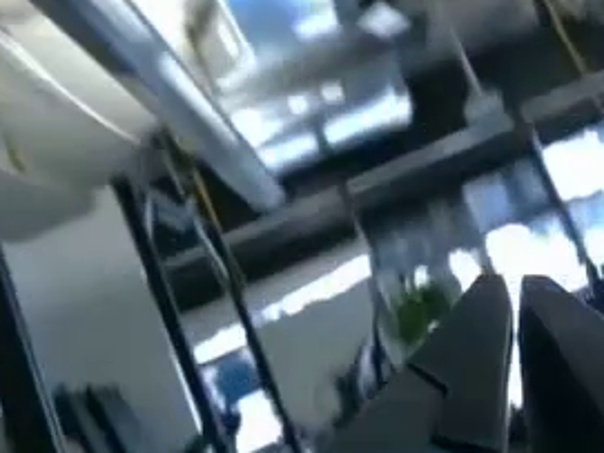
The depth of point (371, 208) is 15.0 feet.
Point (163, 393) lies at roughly 13.5 feet from the camera.
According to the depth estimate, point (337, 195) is 15.2 feet from the camera.
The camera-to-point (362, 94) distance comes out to 14.1 feet.
